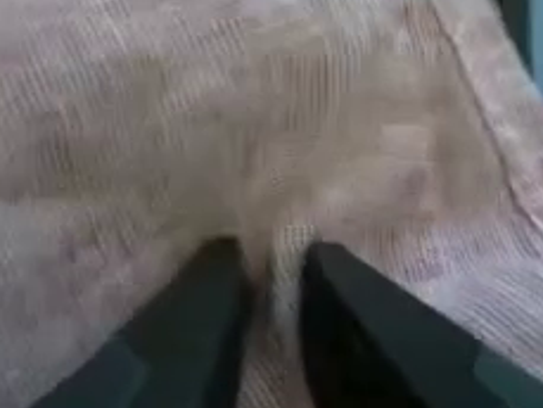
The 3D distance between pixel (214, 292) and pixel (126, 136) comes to three centimetres.
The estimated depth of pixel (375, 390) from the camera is eight centimetres.
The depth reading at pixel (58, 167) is ten centimetres.
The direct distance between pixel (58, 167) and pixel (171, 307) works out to three centimetres.
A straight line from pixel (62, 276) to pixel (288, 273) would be three centimetres long.
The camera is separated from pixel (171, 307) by eight centimetres.
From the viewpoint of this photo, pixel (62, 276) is ten centimetres away.
